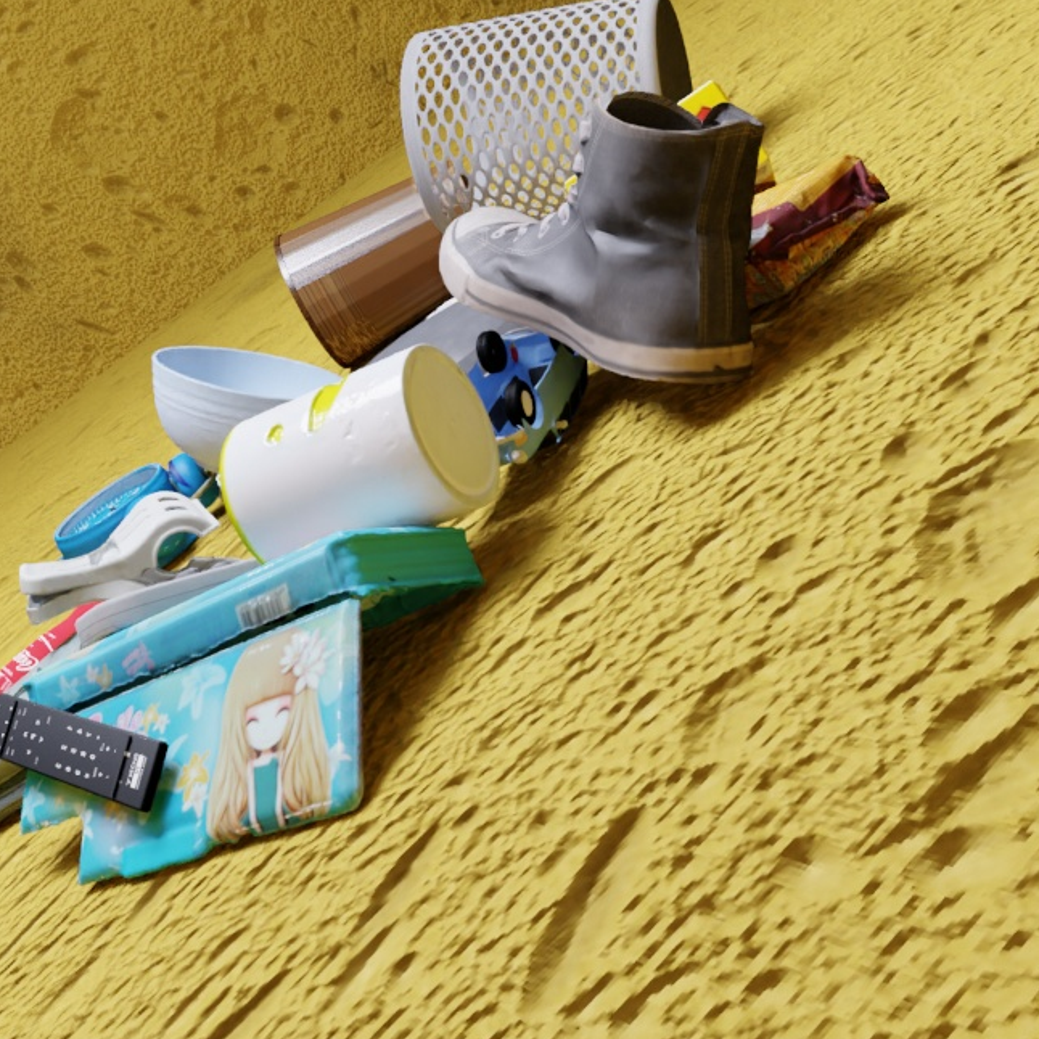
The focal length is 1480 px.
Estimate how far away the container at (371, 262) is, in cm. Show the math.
Edges: (295, 303), (440, 231)
Real size ≈ 14.0 cm
Apparent size = √((440 - 295)² + (303 - 231)²) = 162 px
Depth = focal length · real size / apparent size = 1480 · 14.0 / 162 = 127.9 cm
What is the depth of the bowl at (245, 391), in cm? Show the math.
Edges: (152, 379), (339, 379)
Real size ≈ 13.9 cm
Apparent size = 339 - 152 = 187 px
Depth = focal length · real size / apparent size = 1480 · 13.9 / 187 = 110.0 cm
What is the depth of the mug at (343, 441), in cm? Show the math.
Edges: (230, 516), (487, 412)
Real size ≈ 13.0 cm
Apparent size = √((487 - 230)² + (516 - 412)²) = 277 px
Depth = focal length · real size / apparent size = 1480 · 13.0 / 277 = 69.5 cm
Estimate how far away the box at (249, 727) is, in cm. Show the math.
Edges: (24, 783), (477, 584)
Real size ≈ 22.3 cm
Apparent size = √((477 - 24)² + (783 - 584)²) = 495 px
Depth = focal length · real size / apparent size = 1480 · 22.3 / 495 = 66.7 cm
